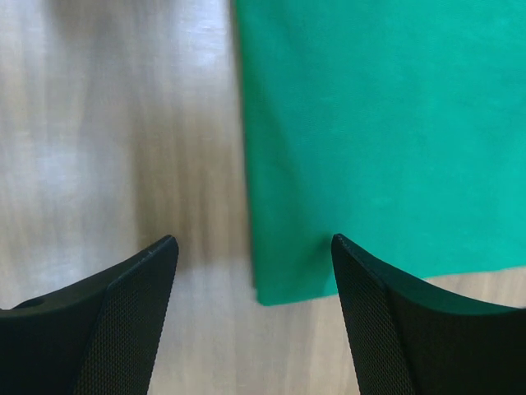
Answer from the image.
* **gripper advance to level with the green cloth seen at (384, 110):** 5 cm.
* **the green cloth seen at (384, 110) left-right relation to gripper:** Right.
